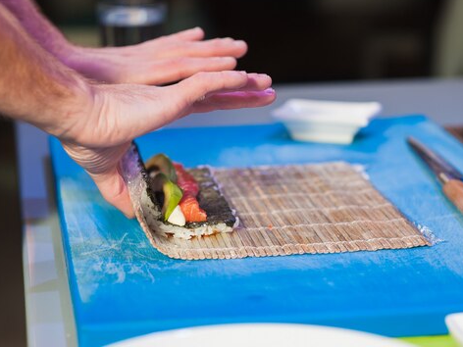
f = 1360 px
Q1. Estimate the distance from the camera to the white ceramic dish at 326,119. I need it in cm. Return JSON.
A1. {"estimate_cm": 143.4}

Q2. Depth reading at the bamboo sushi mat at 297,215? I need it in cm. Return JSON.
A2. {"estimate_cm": 120.4}

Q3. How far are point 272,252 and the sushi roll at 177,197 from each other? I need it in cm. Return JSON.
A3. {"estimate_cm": 9.8}

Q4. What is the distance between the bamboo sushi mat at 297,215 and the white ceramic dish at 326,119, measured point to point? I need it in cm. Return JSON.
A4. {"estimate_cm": 25.1}

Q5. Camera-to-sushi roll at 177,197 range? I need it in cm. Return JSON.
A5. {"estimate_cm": 115.7}

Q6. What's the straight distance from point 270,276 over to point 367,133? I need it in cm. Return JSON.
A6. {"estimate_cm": 42.5}

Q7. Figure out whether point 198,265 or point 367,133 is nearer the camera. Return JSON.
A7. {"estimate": "point 198,265"}

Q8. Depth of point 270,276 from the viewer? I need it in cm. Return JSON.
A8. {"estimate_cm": 108.0}

